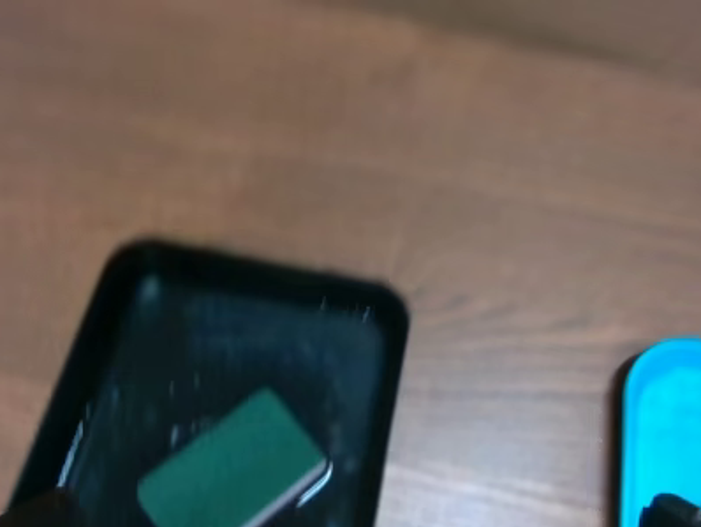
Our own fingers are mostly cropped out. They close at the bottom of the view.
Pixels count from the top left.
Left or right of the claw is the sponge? Looks like left.
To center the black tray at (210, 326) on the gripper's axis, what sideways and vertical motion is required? To center the black tray at (210, 326) on the tool axis, the gripper moves 9.7 cm to the left and 9.3 cm down.
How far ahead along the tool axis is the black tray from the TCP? Still 25.4 cm.
